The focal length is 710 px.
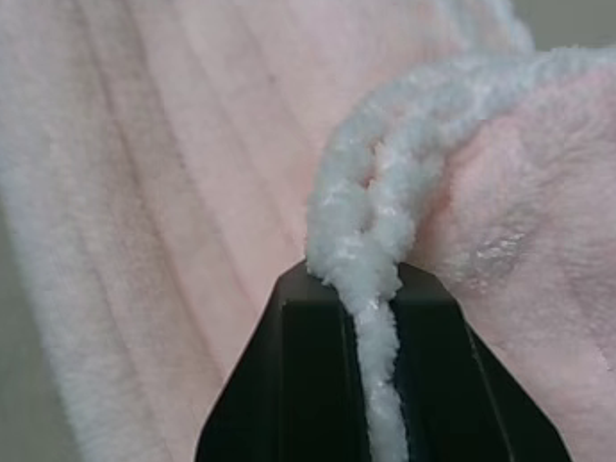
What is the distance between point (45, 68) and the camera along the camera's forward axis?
115 mm

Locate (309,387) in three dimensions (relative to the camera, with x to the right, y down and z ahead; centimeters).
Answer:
(0.0, 1.4, 6.6)

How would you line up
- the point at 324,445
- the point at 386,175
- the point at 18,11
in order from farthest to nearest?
the point at 18,11, the point at 386,175, the point at 324,445

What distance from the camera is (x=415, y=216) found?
0.086m

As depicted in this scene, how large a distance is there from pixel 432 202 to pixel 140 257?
1.72 inches

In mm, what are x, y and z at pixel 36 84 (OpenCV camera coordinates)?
(-45, -24, 114)

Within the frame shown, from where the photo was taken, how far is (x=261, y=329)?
0.074 meters

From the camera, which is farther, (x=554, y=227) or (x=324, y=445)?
(x=554, y=227)

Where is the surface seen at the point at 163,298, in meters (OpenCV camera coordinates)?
(-0.021, 0.010, 0.102)

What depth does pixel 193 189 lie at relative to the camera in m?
0.113

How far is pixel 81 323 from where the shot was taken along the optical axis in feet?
0.328

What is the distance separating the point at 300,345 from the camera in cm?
6.9

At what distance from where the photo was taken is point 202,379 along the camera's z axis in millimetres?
99

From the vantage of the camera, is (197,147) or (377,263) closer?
(377,263)

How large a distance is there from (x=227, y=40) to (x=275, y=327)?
0.070 metres

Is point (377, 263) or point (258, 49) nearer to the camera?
point (377, 263)

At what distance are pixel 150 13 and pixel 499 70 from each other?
64 mm

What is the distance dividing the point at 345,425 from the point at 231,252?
50 millimetres

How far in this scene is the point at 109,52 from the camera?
0.390 feet

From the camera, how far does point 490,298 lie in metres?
0.094

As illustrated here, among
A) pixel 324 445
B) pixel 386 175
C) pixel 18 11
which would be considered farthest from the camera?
pixel 18 11

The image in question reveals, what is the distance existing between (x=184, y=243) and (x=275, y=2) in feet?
0.167
